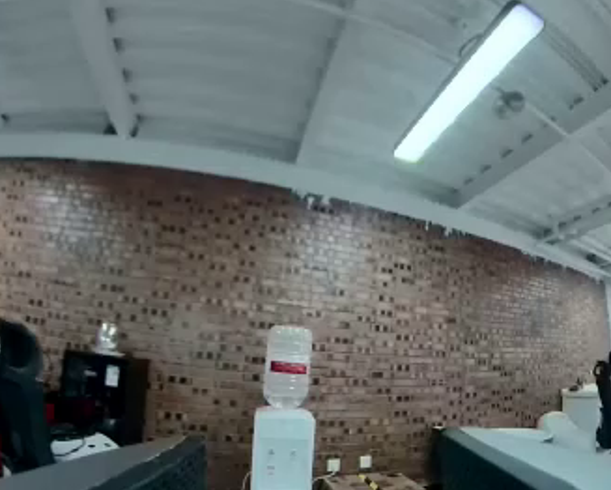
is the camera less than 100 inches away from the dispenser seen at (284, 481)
yes
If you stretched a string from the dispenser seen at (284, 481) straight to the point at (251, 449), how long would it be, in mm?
~548 millimeters
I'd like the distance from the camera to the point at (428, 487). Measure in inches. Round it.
~65 inches
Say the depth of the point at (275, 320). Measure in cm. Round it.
~191 centimeters
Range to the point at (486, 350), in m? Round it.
~2.24 meters
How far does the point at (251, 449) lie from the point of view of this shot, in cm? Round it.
~155 centimeters
